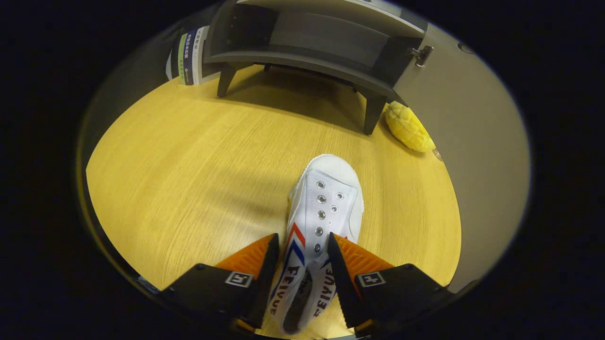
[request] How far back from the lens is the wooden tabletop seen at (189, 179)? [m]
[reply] Looks like 0.145 m.
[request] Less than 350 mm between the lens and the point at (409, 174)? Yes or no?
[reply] yes
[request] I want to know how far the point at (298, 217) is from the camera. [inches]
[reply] It's 4.9 in away.
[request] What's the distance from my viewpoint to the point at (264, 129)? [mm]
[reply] About 209 mm from the camera.
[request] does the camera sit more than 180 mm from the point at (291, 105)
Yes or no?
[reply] yes
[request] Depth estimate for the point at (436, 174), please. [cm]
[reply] 26.0 cm, roughly.
